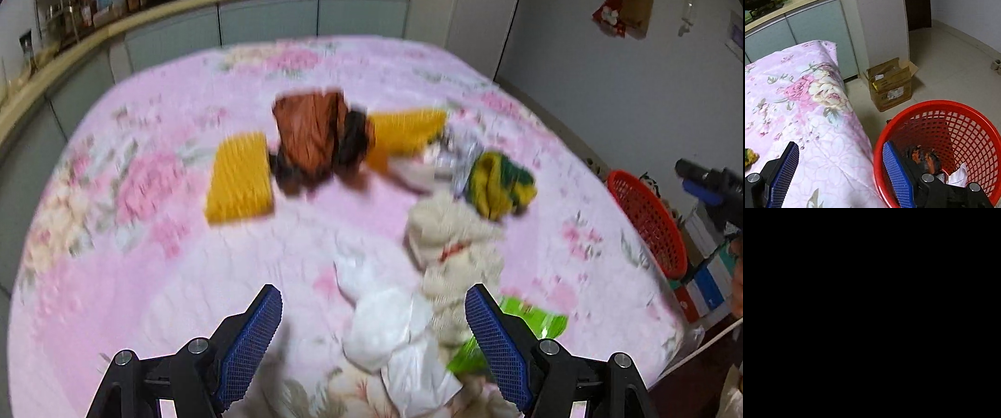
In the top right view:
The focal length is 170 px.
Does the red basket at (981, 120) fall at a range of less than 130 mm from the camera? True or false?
false
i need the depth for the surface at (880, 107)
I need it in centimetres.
From where the picture was taken, the surface at (880, 107) is about 114.9 cm away.
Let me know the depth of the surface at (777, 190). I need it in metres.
The surface at (777, 190) is at a depth of 0.067 m.
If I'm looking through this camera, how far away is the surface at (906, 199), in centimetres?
The z-distance from the camera to the surface at (906, 199) is 7.3 cm.
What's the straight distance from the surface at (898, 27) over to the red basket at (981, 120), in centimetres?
The estimated distance from the red basket at (981, 120) to the surface at (898, 27) is 92.1 cm.
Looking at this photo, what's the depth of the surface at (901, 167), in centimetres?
Seen from the camera, the surface at (901, 167) lies at a depth of 8.9 cm.
